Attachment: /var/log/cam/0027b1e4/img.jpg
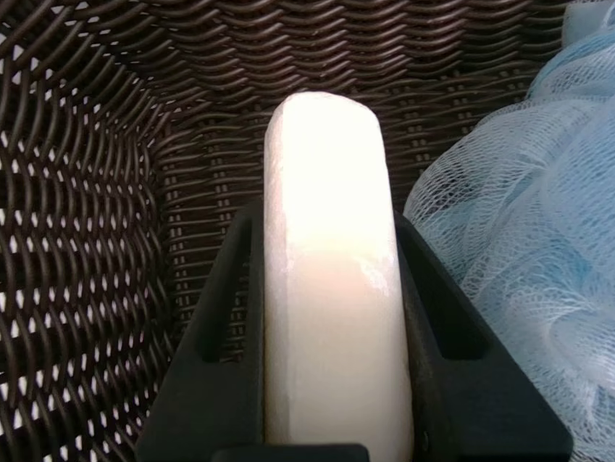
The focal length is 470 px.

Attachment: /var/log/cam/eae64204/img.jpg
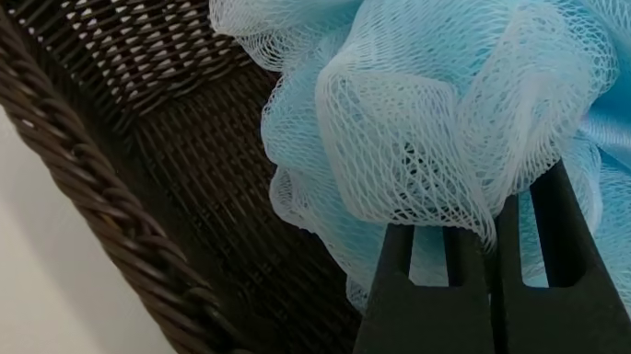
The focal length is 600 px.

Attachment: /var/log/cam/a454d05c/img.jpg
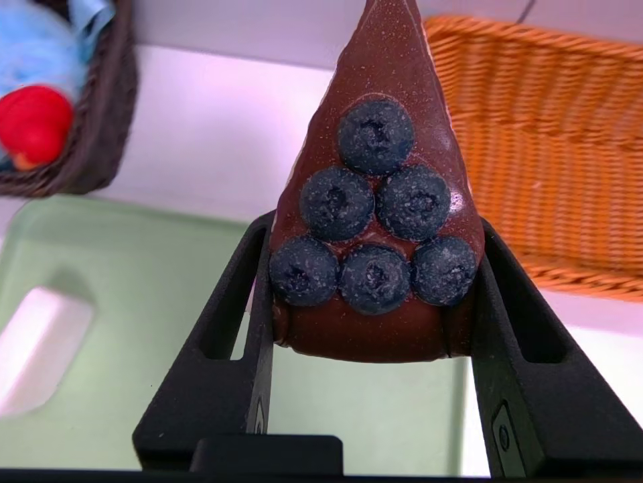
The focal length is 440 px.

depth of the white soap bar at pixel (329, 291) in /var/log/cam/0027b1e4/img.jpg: 8.9 cm
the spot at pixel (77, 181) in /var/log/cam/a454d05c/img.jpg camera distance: 32.4 cm
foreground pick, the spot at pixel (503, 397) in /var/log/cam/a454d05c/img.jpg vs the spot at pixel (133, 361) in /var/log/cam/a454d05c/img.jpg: the spot at pixel (503, 397) in /var/log/cam/a454d05c/img.jpg
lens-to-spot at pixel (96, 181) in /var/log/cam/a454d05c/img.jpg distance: 35.7 cm
